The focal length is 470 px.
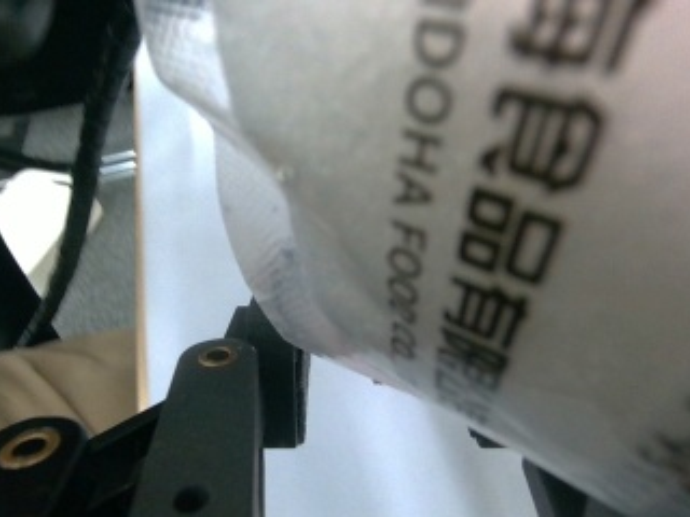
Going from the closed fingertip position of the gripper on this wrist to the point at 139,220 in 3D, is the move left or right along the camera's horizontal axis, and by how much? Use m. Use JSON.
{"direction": "left", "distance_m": 0.106}

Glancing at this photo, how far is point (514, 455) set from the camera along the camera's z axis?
15.4 centimetres

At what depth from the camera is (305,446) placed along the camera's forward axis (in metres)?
0.161

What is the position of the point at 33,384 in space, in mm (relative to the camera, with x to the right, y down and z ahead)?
(-153, 62, 226)

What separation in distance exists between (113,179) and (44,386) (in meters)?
1.084

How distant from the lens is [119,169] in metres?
1.200

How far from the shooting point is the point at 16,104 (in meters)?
1.152

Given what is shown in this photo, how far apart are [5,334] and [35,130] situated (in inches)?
45.14

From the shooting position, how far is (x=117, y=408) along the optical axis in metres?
0.219

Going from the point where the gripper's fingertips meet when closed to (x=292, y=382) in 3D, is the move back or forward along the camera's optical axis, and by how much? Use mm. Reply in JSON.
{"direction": "back", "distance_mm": 29}

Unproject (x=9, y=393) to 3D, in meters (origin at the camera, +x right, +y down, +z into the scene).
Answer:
(-0.161, 0.065, 0.220)

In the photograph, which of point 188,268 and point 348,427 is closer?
point 348,427

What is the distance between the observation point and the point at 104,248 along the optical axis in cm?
106.6

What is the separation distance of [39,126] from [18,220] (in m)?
0.380

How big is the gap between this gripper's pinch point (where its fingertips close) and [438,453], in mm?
77

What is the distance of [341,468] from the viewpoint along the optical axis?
0.513ft

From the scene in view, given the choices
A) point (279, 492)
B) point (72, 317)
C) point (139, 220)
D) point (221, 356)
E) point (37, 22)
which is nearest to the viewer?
point (221, 356)

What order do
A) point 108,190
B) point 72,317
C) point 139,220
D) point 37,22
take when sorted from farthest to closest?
point 108,190, point 72,317, point 139,220, point 37,22

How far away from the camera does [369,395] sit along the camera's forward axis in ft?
0.553

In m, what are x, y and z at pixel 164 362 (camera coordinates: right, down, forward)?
(-0.071, 0.041, 0.182)

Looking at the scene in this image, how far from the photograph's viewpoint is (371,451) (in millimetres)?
158

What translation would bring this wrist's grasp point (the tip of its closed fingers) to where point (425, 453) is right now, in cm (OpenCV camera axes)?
(2.0, 5.9, 4.4)

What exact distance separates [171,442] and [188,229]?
0.551ft

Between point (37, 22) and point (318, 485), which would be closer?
point (318, 485)

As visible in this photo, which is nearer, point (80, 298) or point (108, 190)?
point (80, 298)

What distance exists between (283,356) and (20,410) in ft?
0.630

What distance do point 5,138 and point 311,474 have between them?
145.2 cm
